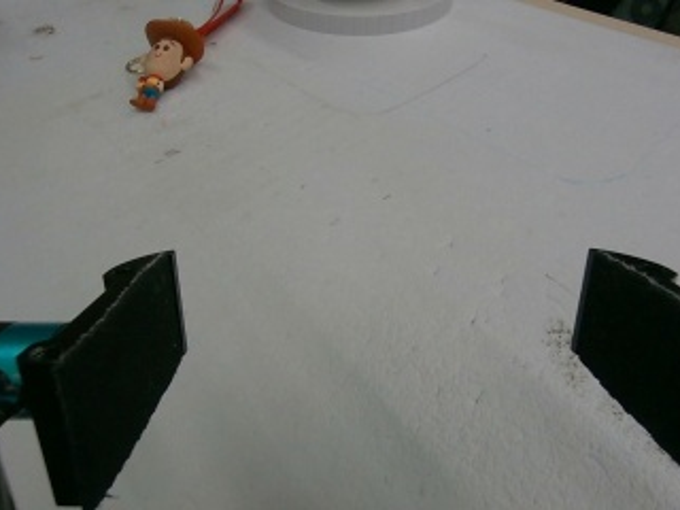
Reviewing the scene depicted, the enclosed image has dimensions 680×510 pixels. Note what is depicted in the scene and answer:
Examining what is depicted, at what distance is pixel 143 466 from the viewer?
14.4 cm

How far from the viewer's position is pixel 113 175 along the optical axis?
0.246m

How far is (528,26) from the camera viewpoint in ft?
1.217

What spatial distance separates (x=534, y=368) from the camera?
0.543 feet

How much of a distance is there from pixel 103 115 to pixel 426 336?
0.807ft

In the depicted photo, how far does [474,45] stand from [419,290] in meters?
0.243

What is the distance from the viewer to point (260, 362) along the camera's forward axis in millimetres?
169

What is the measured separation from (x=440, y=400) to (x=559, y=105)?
0.719 ft

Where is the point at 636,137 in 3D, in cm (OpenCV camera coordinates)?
(16.9, -6.7, 26.6)

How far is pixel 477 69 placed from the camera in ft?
1.062

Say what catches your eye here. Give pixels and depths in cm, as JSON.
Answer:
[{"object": "brown hat", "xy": [171, 30], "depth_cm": 30.9}]

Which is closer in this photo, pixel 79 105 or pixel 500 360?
pixel 500 360

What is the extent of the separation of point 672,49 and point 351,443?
374mm

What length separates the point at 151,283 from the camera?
0.273ft

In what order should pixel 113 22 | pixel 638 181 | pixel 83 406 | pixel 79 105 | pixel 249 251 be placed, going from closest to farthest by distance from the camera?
pixel 83 406
pixel 249 251
pixel 638 181
pixel 79 105
pixel 113 22

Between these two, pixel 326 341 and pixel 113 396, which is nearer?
pixel 113 396

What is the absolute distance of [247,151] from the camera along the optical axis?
0.846 feet

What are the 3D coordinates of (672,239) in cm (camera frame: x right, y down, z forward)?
(15.0, -0.7, 21.1)
